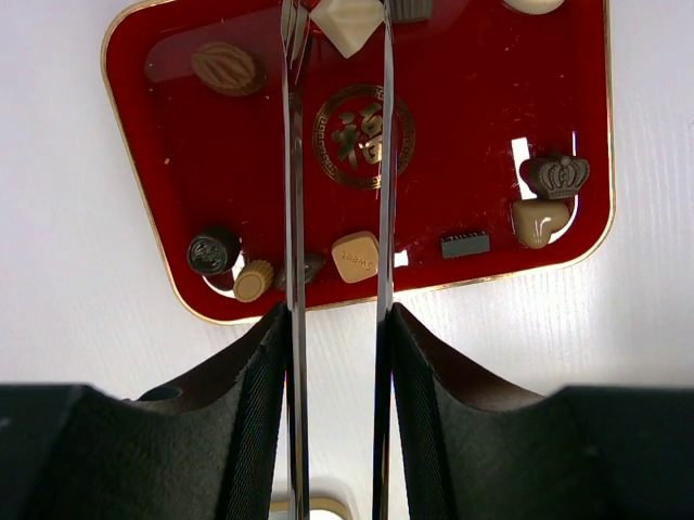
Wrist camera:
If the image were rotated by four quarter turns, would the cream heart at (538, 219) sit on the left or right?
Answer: right
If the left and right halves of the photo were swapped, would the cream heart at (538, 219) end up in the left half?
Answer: yes
